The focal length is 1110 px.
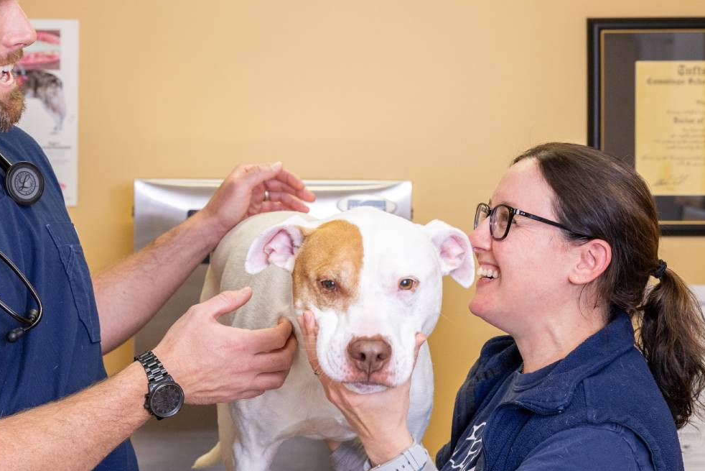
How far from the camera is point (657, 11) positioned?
2.63 metres

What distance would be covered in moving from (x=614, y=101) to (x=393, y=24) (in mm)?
526

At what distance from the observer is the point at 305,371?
5.31 feet

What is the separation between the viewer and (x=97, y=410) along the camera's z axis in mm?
1257

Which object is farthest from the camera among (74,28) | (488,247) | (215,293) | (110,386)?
(74,28)

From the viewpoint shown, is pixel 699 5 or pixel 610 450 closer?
pixel 610 450

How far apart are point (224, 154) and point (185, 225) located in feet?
2.47

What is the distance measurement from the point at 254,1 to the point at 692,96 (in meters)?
1.01

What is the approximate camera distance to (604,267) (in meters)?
1.47

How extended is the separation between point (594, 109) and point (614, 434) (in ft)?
4.52

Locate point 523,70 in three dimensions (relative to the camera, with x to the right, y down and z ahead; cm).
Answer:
(38, -37, 261)

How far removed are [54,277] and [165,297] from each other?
38cm

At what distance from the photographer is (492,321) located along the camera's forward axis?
5.10 feet

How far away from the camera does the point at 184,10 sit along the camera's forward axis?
2.55 meters

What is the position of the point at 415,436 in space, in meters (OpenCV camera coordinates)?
(0.09, 0.30, 1.69)

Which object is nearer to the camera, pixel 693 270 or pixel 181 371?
pixel 181 371

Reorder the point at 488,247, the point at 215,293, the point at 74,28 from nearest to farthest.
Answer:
the point at 488,247 < the point at 215,293 < the point at 74,28

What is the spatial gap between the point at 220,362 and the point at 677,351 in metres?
0.63

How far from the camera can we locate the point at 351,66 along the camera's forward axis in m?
2.59

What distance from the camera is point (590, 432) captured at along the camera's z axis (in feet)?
4.37

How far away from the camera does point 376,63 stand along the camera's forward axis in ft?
8.49

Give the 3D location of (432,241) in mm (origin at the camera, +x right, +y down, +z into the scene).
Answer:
(106, 9, 1520)

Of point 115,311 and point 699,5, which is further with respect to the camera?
point 699,5
